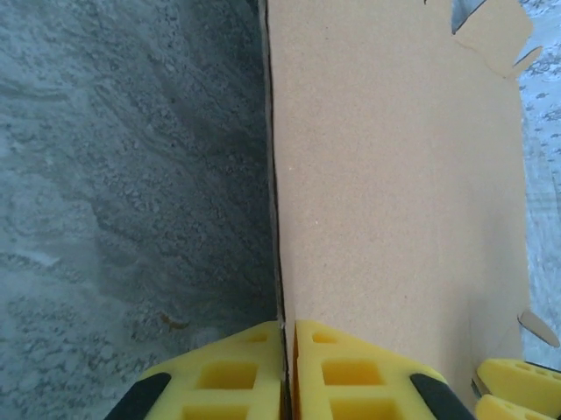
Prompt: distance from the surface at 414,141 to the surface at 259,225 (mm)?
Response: Approximately 128mm.

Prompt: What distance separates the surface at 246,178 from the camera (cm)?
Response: About 12.1cm from the camera.

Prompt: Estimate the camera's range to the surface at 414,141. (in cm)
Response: I'd estimate 20.6cm.

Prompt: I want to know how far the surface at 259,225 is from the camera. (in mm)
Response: It's about 125mm away.

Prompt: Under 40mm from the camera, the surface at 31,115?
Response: no

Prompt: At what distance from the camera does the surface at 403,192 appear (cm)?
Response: Somewhere near 19.4cm.

